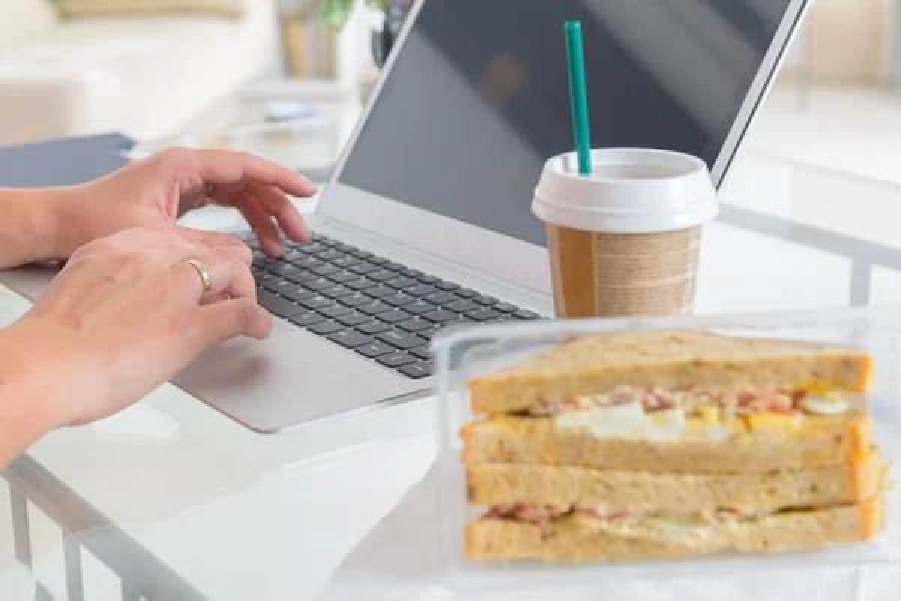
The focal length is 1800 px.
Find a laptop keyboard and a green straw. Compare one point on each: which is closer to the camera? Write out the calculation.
Laptop keyboard: at (370, 301), depth: about 104.5 cm
Green straw: at (578, 96), depth: about 83.6 cm
Compare the depths: 83.6 < 104.5
Answer: green straw
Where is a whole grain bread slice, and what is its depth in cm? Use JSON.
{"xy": [668, 540], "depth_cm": 69.3}
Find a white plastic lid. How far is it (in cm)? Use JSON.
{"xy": [626, 193], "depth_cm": 80.2}
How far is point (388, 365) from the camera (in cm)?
92.3
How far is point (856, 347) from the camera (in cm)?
69.5
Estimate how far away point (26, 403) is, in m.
0.843
